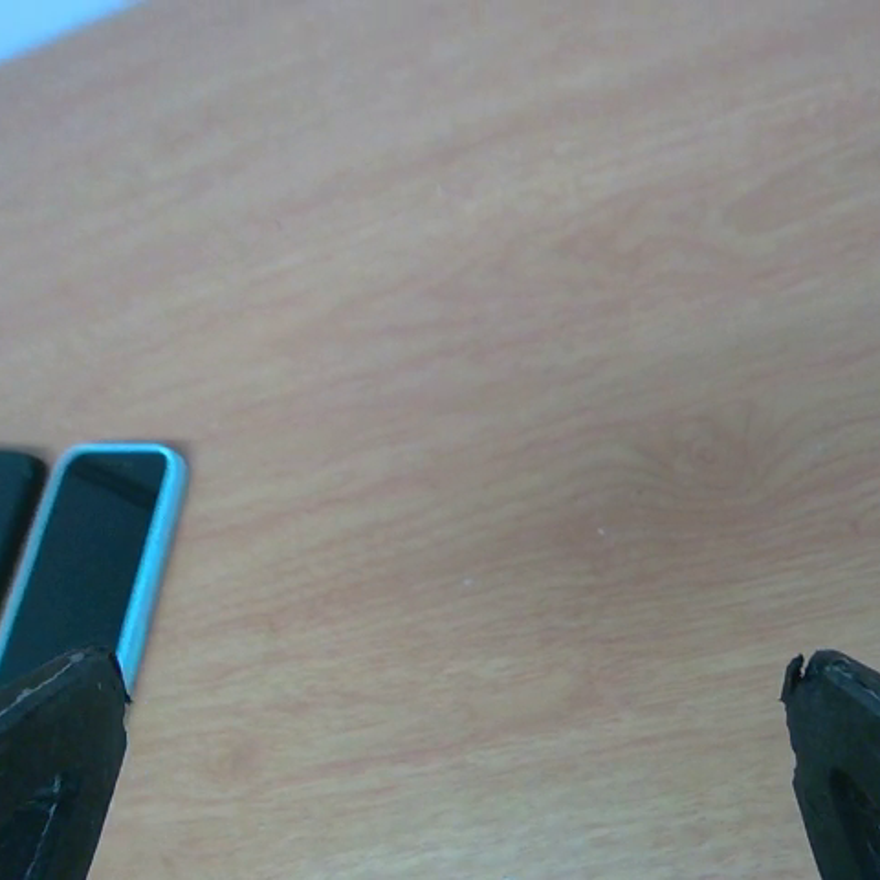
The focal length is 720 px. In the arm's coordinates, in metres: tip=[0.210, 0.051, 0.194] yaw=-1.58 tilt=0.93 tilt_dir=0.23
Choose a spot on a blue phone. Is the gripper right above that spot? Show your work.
Blue phone: pixel (88, 578)
Spot straight below the gripper: (613, 744)
Gap right in the picture ≈ -0.237 m
Gap up in the picture ≈ 0.073 m
Picture right, in the arm's axes = (cos(yaw), sin(yaw)) = (cos(-1.58), sin(-1.58)) = (-0.009, -1.000)
Picture up, in the arm's axes = (-sin(yaw), cos(yaw)) = (1.000, -0.009)
Move = gap right × picture right + gap up × picture up = -0.237 × (-0.009, -1.000) + 0.073 × (1.000, -0.009) = (0.075, 0.236) m
New position = tip + move = (0.210, 0.051) + (0.075, 0.236) = (0.285, 0.287) m
Length of the move = √(0.075² + 0.236²) = 0.248 m
Lined up (within 0.02 m)? 0.248 ≥ 0.02, so no
